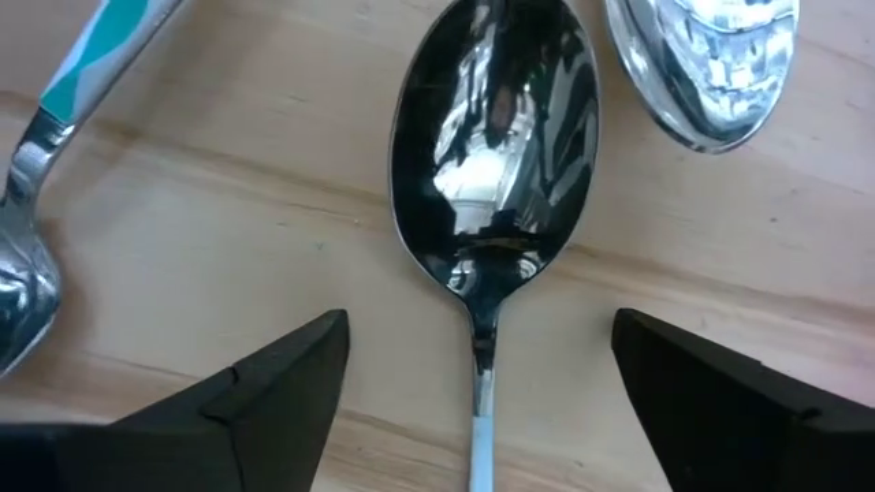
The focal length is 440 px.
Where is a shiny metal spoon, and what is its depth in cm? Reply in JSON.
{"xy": [706, 48], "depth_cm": 7.8}
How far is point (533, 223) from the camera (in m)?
0.088
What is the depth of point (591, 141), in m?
0.082
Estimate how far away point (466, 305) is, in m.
0.102
